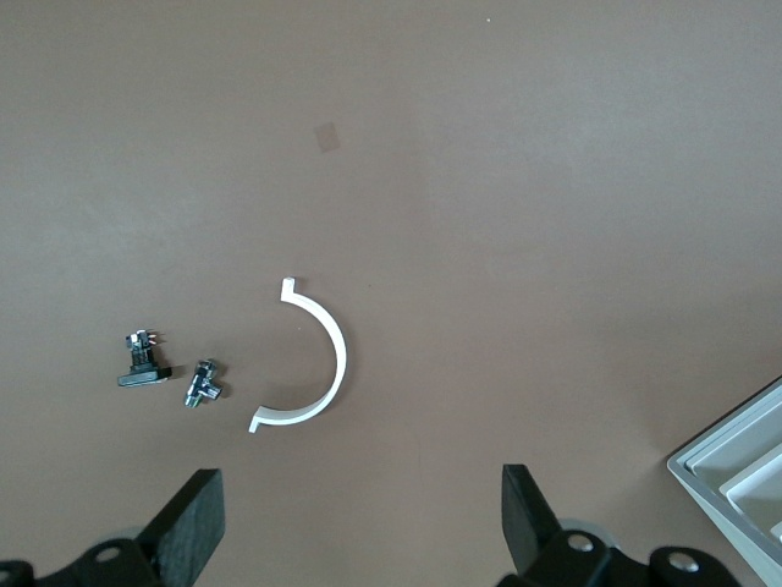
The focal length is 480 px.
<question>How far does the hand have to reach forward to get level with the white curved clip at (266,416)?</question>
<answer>Something like 0.400 m.</answer>
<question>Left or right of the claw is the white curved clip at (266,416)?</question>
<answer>I'd say left.</answer>
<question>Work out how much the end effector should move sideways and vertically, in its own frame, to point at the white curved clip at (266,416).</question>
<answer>Move the gripper 0.146 m left and 0.116 m down.</answer>
